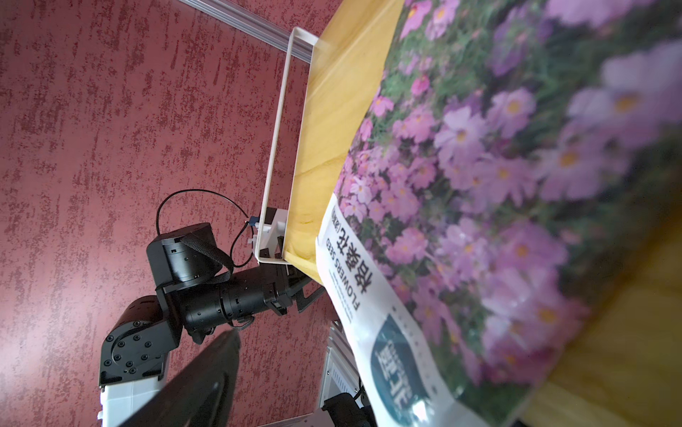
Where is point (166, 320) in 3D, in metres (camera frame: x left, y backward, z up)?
(0.193, -0.270, -0.117)

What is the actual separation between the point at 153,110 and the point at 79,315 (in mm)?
432

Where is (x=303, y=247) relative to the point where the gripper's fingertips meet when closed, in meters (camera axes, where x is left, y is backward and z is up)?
(0.026, -0.087, 0.024)

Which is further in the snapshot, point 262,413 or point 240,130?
point 262,413

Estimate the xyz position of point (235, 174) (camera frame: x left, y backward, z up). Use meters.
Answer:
(0.260, -0.614, 0.081)

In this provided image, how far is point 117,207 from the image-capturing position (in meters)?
0.51

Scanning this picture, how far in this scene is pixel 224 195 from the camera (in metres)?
0.60

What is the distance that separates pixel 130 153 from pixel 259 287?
0.46 meters

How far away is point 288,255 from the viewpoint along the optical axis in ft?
0.70

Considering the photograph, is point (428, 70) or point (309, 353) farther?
point (309, 353)

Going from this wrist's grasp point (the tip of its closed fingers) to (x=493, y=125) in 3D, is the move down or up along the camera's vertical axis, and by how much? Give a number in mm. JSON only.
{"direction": "up", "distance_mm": 70}

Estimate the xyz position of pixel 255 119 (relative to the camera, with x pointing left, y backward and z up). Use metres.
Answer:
(0.213, -0.625, 0.219)

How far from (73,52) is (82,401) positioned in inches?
26.39

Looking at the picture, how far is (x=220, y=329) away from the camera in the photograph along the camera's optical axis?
511mm

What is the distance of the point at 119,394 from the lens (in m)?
0.26

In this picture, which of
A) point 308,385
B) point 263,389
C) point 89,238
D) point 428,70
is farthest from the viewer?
point 308,385

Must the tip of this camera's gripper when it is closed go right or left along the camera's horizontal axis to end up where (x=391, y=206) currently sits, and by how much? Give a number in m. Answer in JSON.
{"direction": "right", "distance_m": 0.019}

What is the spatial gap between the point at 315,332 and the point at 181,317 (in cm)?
53.0

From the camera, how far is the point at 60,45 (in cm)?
45.8

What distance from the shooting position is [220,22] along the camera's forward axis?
1.878 ft

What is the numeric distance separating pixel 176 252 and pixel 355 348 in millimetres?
279

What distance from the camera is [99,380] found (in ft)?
0.82

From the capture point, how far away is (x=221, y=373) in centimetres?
8.4

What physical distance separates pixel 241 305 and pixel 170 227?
37.7 centimetres

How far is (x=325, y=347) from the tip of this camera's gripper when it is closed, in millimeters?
773

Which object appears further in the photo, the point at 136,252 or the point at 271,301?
the point at 136,252

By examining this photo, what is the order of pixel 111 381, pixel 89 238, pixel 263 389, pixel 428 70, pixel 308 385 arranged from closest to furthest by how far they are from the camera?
pixel 428 70, pixel 111 381, pixel 89 238, pixel 263 389, pixel 308 385
